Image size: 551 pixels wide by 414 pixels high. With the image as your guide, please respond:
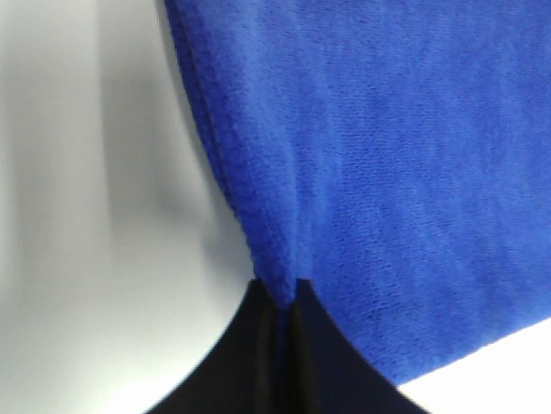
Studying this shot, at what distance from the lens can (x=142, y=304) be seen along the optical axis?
142 millimetres

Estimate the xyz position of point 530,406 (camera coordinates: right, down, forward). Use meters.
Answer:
(0.128, 0.100, 0.237)

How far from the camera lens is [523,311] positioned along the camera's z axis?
0.205 meters

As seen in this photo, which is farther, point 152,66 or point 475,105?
point 475,105

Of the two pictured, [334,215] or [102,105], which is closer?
[102,105]

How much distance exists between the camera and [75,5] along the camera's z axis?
12.6 centimetres

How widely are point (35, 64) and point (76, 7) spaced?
1.9 cm

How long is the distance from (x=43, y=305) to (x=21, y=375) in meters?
0.019

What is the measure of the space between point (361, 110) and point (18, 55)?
11.0cm

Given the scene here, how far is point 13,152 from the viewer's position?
122 mm

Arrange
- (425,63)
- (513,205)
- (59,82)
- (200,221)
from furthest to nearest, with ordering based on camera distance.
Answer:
(513,205) → (425,63) → (200,221) → (59,82)

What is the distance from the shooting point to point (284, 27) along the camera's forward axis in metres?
0.151

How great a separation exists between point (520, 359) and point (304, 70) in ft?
0.586

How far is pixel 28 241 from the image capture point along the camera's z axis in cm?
12.6

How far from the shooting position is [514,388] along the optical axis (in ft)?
0.753

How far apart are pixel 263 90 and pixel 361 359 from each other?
8.9cm

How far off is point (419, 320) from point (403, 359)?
0.052ft

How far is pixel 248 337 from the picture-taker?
0.290 ft

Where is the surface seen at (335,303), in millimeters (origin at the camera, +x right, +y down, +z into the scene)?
(20, 33, 157)

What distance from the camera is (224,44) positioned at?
13.5 centimetres

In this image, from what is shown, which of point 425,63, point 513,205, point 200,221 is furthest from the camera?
point 513,205

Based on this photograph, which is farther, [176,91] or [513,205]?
[513,205]

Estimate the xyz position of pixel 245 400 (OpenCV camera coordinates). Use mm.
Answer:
(-4, 28, 69)
